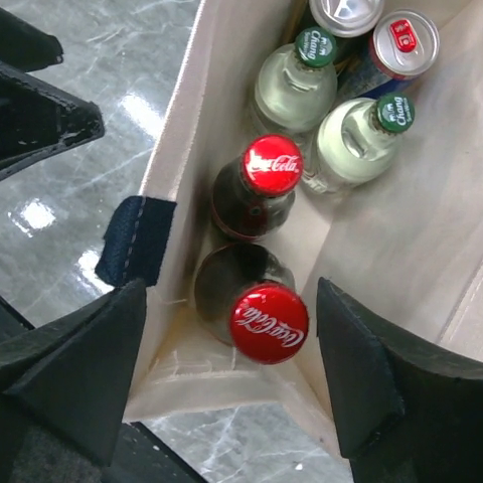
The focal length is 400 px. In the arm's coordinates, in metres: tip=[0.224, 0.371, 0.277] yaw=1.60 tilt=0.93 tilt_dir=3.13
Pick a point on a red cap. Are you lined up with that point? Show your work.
Red cap: pixel (270, 317)
Spot straight below the gripper: (229, 288)
Offset right in the image ~ 0.013 m
Offset up in the image ~ -0.007 m
Image right, in the arm's axes = (cos(yaw), sin(yaw)) = (cos(1.60), sin(1.60)) = (-0.029, 1.000)
Image up, in the arm's axes = (-sin(yaw), cos(yaw)) = (-1.000, -0.029)
Move = offset right * image right + offset up * image up = 0.013 * (-0.029, 1.000) + (-0.007) * (-1.000, -0.029) = (0.007, 0.013) m
New position = tip + move = (0.224, 0.371) + (0.007, 0.013) = (0.231, 0.384) m
Distance to move = sqrt(0.007**2 + 0.013**2) = 0.015 m
Lined up (within 0.02 m)? 0.015 < 0.02, so yes
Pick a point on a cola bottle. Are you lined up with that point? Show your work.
Cola bottle: pixel (248, 302)
Spot straight below the gripper: (229, 288)
Offset right in the image ~ 0.006 m
Offset up in the image ~ -0.003 m
Image right, in the arm's axes = (cos(yaw), sin(yaw)) = (cos(1.60), sin(1.60)) = (-0.029, 1.000)
Image up, in the arm's axes = (-sin(yaw), cos(yaw)) = (-1.000, -0.029)
Move = offset right * image right + offset up * image up = 0.006 * (-0.029, 1.000) + (-0.003) * (-1.000, -0.029) = (0.003, 0.006) m
New position = tip + move = (0.224, 0.371) + (0.003, 0.006) = (0.227, 0.377) m
Distance to move = sqrt(0.003**2 + 0.006**2) = 0.007 m
Lined up (within 0.02 m)? 0.007 < 0.02, so yes
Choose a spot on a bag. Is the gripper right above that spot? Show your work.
Bag: pixel (442, 246)
Spot straight below the gripper: (229, 288)
Offset right in the image ~ 0.131 m
Offset up in the image ~ 0.020 m
Image right, in the arm's axes = (cos(yaw), sin(yaw)) = (cos(1.60), sin(1.60)) = (-0.029, 1.000)
Image up, in the arm's axes = (-sin(yaw), cos(yaw)) = (-1.000, -0.029)
Move = offset right * image right + offset up * image up = 0.131 * (-0.029, 1.000) + 0.020 * (-1.000, -0.029) = (-0.024, 0.130) m
New position = tip + move = (0.224, 0.371) + (-0.024, 0.130) = (0.200, 0.501) m
Distance to move = sqrt((-0.024)**2 + 0.130**2) = 0.132 m
Lined up (within 0.02 m)? 0.132 >= 0.02, so no
